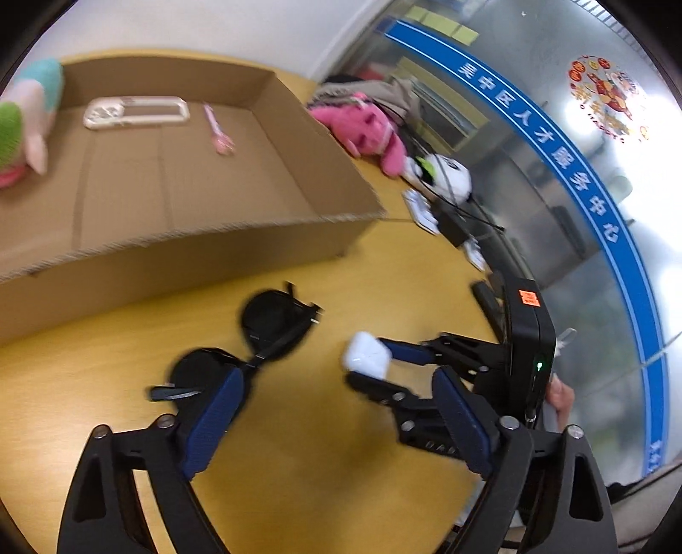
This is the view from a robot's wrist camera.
Input: Are the camera and the surface at x=137, y=171 separated by more than 11 centimeters?
Output: yes
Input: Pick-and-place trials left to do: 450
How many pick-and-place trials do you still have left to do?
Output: I have 450 pick-and-place trials left to do.
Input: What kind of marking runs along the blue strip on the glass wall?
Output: White Chinese characters
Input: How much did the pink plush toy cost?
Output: I can't tell its price from here.
Input: What distance separates the surface at x=444, y=173 from the camera? [centimeters]
Output: roughly 52.8 centimeters
Input: Which is at less depth: the surface at x=164, y=421 or the sunglasses located at x=273, y=324?
Output: the surface at x=164, y=421
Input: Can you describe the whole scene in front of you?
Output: I see a yellowish wooden table with an open cardboard box holding a few items, and a black object with two round dark parts lying in front of it. Black gripper jaws reach in from the bottom, and another black gripper on the right is next to a small white block. Behind the table are a pink plush toy, some other items and a glass wall with a blue banner.
